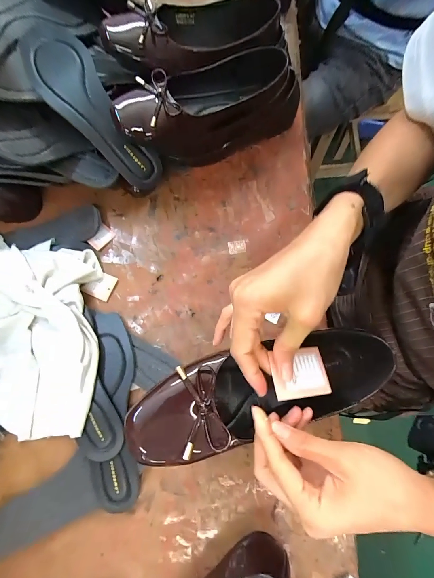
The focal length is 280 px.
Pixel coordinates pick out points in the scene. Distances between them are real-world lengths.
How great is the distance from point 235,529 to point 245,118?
563mm

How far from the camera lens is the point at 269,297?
0.642 ft

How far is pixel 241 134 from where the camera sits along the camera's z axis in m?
0.46

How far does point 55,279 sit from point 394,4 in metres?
0.80

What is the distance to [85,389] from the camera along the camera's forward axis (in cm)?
34.5

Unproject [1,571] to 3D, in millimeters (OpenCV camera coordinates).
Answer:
(-271, 356, 317)

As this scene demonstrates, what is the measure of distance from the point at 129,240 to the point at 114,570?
448 millimetres

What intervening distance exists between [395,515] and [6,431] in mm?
454

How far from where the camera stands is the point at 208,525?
32.7cm

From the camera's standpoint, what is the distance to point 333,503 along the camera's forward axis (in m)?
0.17

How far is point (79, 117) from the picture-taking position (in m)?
0.38

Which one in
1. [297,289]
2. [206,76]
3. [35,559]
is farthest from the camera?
[206,76]

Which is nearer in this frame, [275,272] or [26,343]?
[275,272]

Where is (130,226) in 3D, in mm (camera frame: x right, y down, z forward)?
(-143, -100, 464)

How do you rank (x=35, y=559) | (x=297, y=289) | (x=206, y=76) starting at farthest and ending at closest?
1. (x=206, y=76)
2. (x=35, y=559)
3. (x=297, y=289)

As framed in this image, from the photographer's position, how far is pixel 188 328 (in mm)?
405

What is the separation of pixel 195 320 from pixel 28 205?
0.33 metres

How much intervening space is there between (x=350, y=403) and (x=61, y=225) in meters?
0.47

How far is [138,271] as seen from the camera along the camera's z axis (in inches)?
17.16

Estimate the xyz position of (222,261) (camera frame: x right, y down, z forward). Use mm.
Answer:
(8, -41, 435)

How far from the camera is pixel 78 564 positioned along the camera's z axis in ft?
1.04

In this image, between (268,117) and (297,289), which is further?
(268,117)

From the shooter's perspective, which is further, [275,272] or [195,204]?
[195,204]
